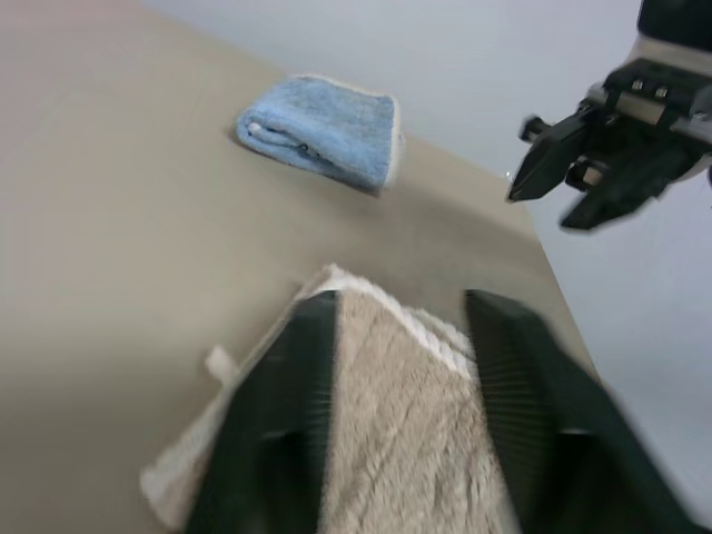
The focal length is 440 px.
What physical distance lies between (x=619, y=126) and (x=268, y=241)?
20.8cm

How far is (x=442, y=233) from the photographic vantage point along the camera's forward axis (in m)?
0.40

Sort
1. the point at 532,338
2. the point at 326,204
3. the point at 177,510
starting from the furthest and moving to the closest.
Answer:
the point at 326,204 → the point at 177,510 → the point at 532,338

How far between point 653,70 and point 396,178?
0.27 m

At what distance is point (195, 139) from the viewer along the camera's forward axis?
1.181ft

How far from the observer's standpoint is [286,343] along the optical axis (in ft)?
0.27

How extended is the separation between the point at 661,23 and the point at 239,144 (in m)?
0.31

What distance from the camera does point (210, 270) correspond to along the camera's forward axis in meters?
0.25

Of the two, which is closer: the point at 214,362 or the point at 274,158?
the point at 214,362

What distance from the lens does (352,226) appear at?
34.7cm

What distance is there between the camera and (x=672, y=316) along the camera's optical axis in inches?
30.86

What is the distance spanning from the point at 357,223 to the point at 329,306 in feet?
0.88

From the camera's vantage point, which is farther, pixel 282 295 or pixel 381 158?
pixel 381 158

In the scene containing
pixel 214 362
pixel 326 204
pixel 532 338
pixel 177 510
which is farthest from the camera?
pixel 326 204

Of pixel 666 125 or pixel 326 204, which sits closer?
pixel 666 125

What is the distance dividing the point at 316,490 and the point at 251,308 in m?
0.17

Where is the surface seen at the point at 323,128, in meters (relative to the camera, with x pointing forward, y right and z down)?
(0.387, -0.032, -0.124)

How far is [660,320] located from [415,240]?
0.67m

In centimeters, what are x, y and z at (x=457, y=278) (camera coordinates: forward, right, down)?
(35.0, 7.8, 0.8)

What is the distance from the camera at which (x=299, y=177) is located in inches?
14.91

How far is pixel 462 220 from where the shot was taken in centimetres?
44.1

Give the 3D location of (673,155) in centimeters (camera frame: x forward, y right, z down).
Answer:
(19.7, 14.2, -5.2)

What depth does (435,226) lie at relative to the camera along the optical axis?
1.334ft
